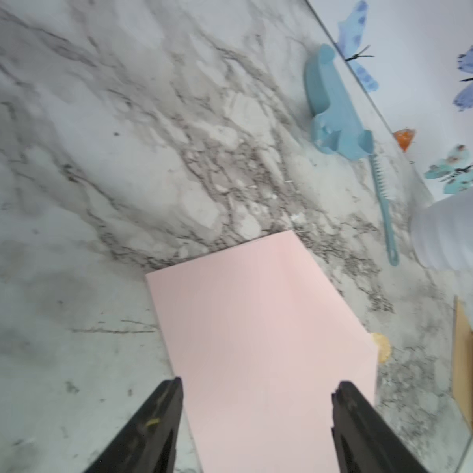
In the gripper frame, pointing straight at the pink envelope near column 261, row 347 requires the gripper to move down.
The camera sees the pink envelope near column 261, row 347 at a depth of 0.193 m.
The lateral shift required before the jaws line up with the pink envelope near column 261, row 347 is 0.005 m to the right.
